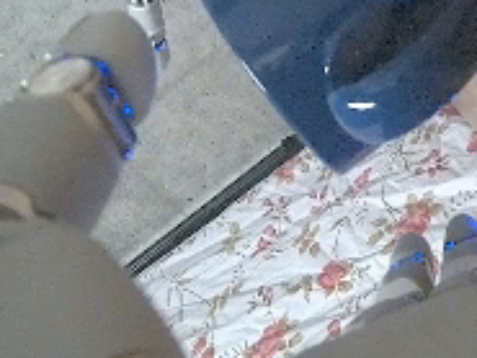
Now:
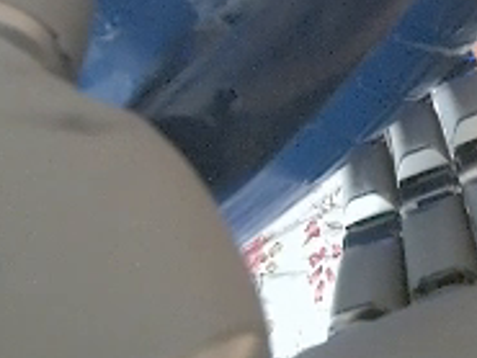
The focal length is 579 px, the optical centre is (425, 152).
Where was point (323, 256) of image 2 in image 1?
out of view
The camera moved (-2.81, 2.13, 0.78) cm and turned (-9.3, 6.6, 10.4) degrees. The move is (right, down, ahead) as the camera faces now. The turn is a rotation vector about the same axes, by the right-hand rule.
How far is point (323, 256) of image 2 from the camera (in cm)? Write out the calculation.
Same point in image 1: out of view, so can't triangulate
Depth ≈ 68.9 cm
